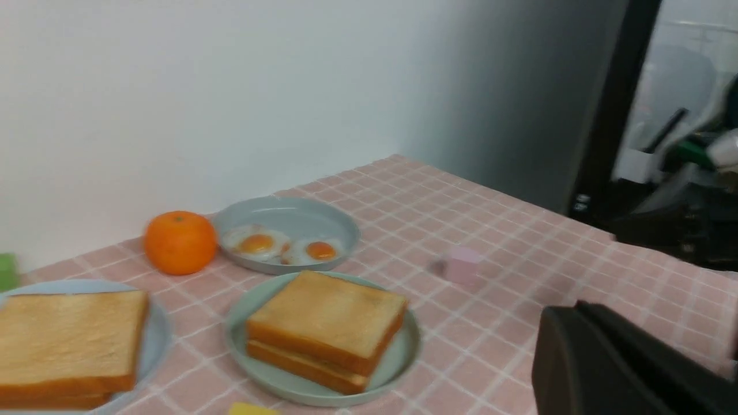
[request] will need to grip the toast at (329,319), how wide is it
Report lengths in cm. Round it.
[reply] about 12 centimeters
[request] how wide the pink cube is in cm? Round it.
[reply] about 4 centimeters
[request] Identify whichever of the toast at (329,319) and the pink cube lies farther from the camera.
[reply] the pink cube
